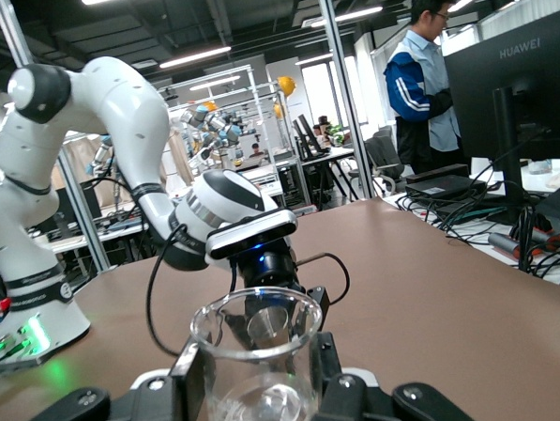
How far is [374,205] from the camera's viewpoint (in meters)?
1.39

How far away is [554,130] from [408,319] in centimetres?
59.2

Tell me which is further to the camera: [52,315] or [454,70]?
[454,70]

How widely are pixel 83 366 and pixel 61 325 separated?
0.521 feet

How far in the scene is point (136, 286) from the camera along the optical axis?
1201mm

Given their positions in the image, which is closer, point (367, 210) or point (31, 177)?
point (31, 177)

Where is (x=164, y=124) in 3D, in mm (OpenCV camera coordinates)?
(-211, -157, 669)

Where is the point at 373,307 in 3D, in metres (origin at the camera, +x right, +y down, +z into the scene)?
(0.174, 0.180, 0.666)

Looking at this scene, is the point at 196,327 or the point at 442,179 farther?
the point at 442,179

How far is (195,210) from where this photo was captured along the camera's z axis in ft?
1.66

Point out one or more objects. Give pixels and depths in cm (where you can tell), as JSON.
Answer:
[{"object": "monitor", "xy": [513, 91], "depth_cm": 87.6}, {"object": "person", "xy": [426, 77]}]

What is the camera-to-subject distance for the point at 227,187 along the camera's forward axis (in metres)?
0.50

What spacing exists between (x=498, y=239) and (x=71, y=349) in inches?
39.11

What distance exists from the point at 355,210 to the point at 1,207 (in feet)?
3.57

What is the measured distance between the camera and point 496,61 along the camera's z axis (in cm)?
89.9

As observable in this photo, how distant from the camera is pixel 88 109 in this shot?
0.70 metres

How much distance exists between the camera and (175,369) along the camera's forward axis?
0.413ft

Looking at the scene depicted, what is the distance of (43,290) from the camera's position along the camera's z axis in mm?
825
